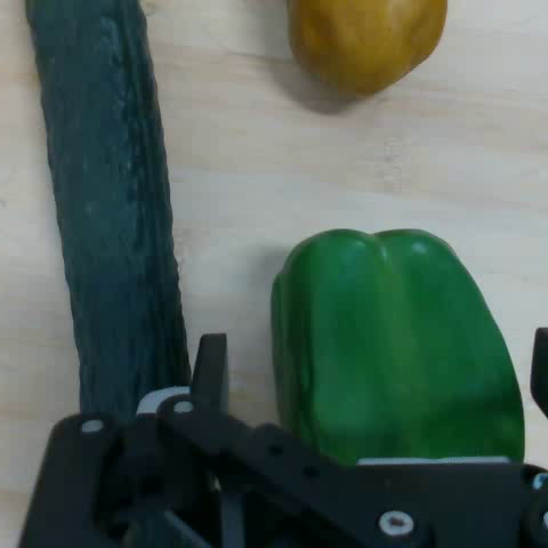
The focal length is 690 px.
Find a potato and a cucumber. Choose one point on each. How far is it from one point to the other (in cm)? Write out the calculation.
Potato: at (367, 39), depth ≈ 21.8 cm
Cucumber: at (111, 218), depth ≈ 21.5 cm
Gap in the image plane ≈ 9.8 cm
Depth gap = 21.8 - 21.5 = 0.3 cm
Total distance = √(gap in the image plane² + depth gap²) = √(9.8² + 0.3²) = 9.8 cm
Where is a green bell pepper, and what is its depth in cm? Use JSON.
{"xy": [396, 344], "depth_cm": 18.7}
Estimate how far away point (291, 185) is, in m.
0.258
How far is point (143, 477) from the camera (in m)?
0.128
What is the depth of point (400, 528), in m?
0.092
